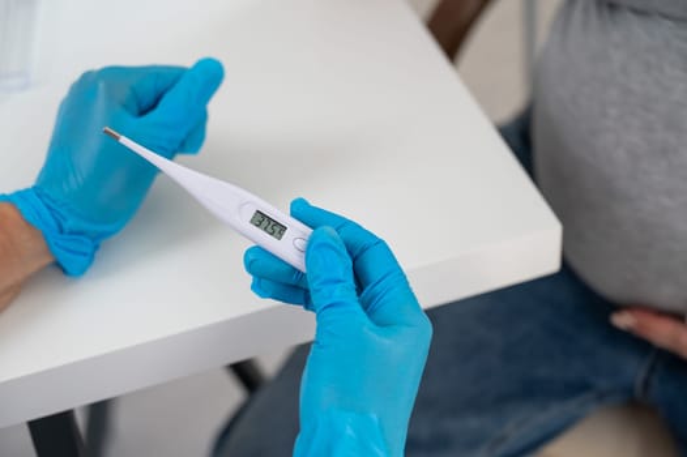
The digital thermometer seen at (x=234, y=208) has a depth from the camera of 623 millimeters.
